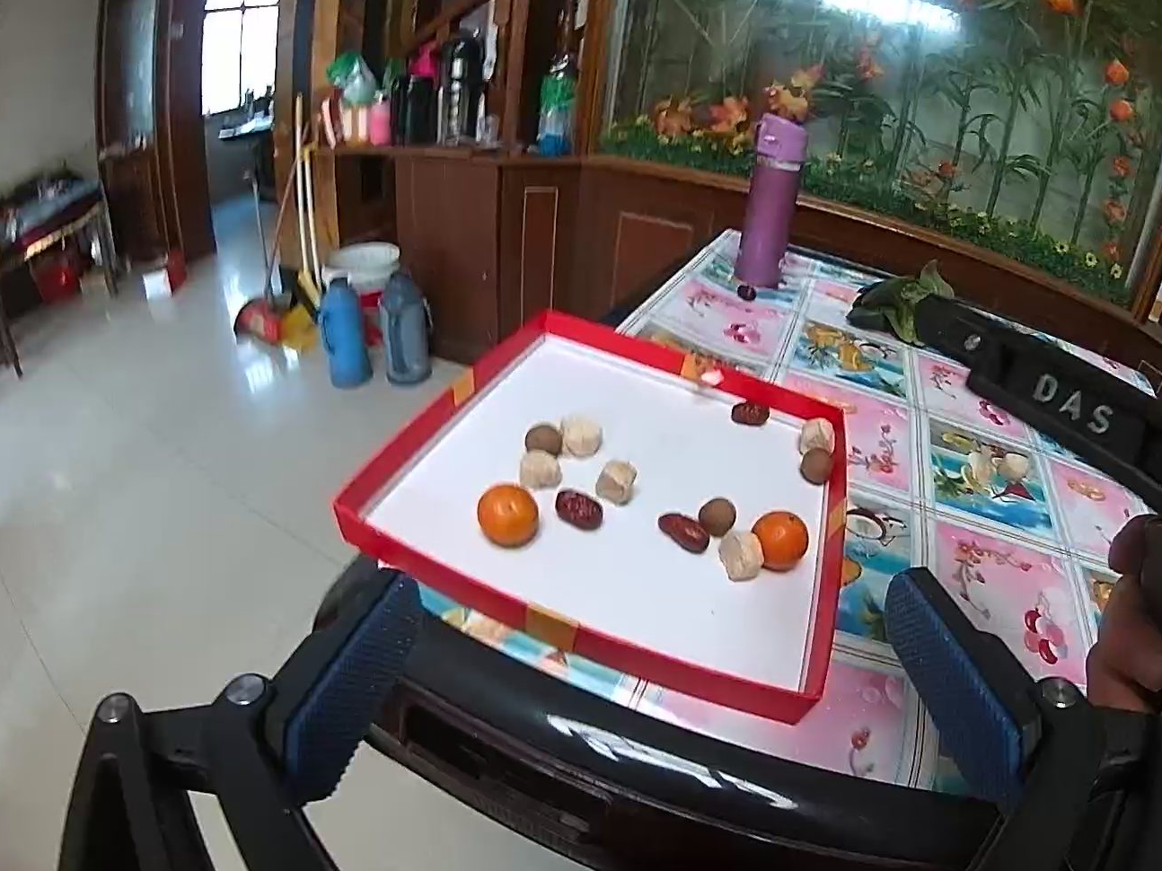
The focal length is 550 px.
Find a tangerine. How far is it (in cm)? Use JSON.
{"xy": [504, 512], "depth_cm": 27.5}
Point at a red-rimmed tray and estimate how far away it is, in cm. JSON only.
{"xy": [619, 596], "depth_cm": 27.3}
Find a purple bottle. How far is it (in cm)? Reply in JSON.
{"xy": [779, 138], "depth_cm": 58.9}
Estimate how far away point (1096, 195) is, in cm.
113.6
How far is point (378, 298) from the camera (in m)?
1.641
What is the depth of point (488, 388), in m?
0.392
